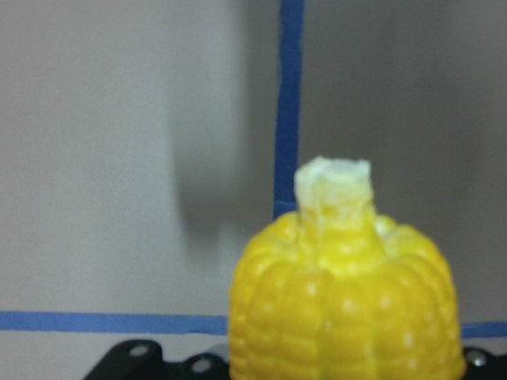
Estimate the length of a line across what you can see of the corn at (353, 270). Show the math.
True span: about 5.6 cm
Edge pixels: (235, 270), (450, 270)
Span in the image = 450 - 235 = 215 px
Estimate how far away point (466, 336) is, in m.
0.203
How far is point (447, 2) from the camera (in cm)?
17.3
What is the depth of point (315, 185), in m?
0.115
